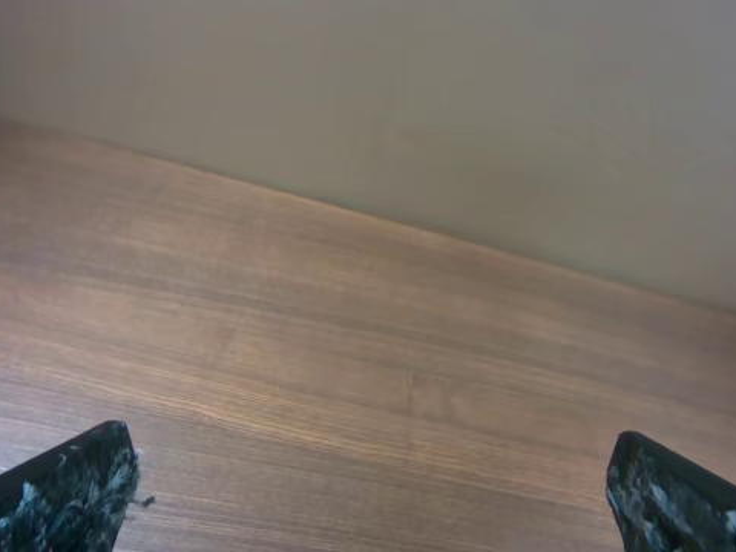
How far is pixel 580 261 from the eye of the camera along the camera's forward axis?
27.52 inches

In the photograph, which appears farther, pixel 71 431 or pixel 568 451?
pixel 568 451

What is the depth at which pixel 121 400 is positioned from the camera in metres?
0.350

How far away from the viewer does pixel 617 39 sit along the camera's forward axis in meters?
0.545

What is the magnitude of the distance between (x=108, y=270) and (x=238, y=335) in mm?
140

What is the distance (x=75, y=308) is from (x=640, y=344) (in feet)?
1.946

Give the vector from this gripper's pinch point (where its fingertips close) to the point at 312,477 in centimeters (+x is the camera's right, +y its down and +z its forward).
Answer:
(-3.9, 10.3, 24.3)

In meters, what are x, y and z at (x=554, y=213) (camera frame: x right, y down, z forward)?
(0.251, -0.084, 0.664)

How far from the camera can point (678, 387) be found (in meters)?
0.531

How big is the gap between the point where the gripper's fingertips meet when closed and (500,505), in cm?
30.9

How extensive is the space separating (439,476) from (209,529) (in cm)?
16.3

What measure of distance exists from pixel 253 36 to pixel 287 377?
0.403m

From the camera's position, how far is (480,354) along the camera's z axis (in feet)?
1.612

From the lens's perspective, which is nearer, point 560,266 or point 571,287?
point 571,287

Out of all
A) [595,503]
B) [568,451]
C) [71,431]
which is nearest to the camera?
[71,431]

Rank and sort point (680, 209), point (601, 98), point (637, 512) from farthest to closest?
point (680, 209) > point (601, 98) > point (637, 512)

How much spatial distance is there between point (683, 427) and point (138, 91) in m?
0.720

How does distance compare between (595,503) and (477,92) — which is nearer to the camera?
(595,503)

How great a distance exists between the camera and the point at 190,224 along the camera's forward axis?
551 mm

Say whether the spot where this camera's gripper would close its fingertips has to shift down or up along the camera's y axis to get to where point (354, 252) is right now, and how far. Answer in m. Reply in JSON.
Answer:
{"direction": "up", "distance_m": 0.062}

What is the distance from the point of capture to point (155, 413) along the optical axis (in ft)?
1.145

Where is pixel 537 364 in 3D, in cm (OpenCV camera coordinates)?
(17.3, 9.0, 50.4)

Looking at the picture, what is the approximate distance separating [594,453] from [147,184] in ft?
1.815

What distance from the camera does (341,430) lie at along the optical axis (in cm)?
37.7

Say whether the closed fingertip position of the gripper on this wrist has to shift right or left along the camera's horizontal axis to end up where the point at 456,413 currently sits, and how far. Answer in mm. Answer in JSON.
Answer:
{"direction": "right", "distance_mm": 74}

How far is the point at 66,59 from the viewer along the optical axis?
60.4 cm

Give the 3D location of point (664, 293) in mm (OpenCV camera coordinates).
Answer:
(434, 26, 715)
